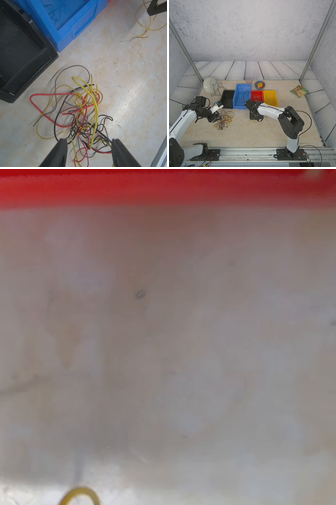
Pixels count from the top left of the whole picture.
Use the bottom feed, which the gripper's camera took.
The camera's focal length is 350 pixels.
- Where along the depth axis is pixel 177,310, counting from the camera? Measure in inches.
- The distance between the lens and pixel 177,310 is 4.6 in.
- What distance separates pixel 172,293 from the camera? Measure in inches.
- Pixel 172,293 is at a depth of 4.5 in.
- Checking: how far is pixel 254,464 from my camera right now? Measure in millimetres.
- Relative to the camera, pixel 254,464 sits at a depth of 133 mm.
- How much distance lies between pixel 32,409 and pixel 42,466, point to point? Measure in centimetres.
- A string stretched from pixel 32,409 to pixel 42,466 would measure 1.9 cm.
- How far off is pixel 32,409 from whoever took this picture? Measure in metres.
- Pixel 32,409 lies at roughly 0.105 m from the camera.
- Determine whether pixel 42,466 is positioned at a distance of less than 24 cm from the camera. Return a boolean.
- True
